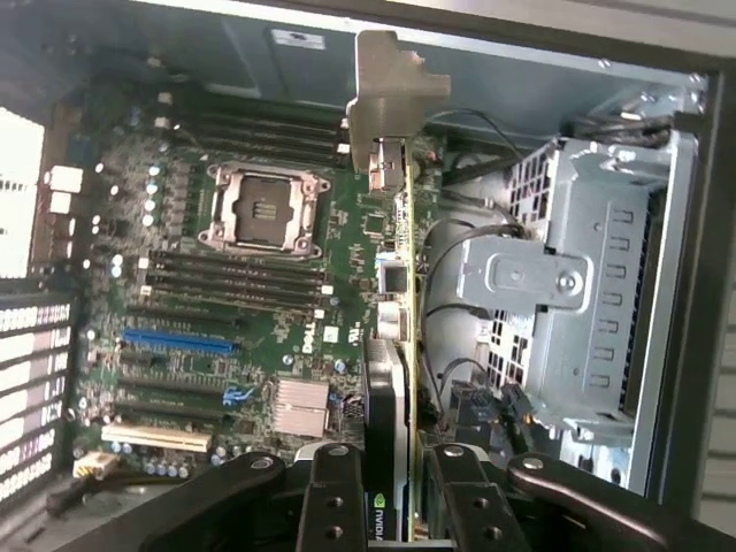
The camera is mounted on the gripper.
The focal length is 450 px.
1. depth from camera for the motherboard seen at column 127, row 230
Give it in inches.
14.7
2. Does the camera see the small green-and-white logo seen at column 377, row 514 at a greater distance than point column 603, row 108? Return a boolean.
false
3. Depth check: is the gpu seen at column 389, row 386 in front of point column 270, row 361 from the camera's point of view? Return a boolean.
true
